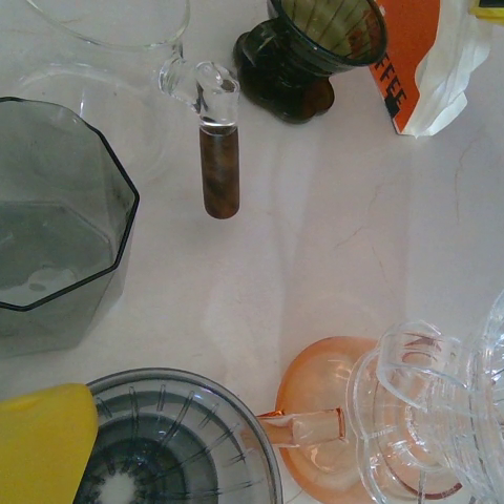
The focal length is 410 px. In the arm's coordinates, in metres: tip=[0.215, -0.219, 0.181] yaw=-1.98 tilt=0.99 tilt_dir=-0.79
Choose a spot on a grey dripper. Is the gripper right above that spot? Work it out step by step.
Grey dripper: at (167, 446)
Where the gripper would land: (180, 424)
Offset right in the picture ≈ 0.001 m
Offset up in the picture ≈ -0.009 m
Picture right, in the arm's axes = (cos(yaw), sin(yaw)) = (cos(-1.98), sin(-1.98)) = (-0.398, -0.917)
Picture up, in the arm's axes = (-sin(yaw), cos(yaw)) = (0.917, -0.398)
Move = offset right · picture right + offset up · picture up = 0.001 · (-0.398, -0.917) + (-0.009) · (0.917, -0.398) = (-0.009, 0.003) m
New position = tip + move = (0.215, -0.219) + (-0.009, 0.003) = (0.206, -0.216) m
Length of the move = √((-0.009)² + 0.003²) = 0.009 m
Lined up (within 0.02 m)? 0.009 < 0.02, so yes
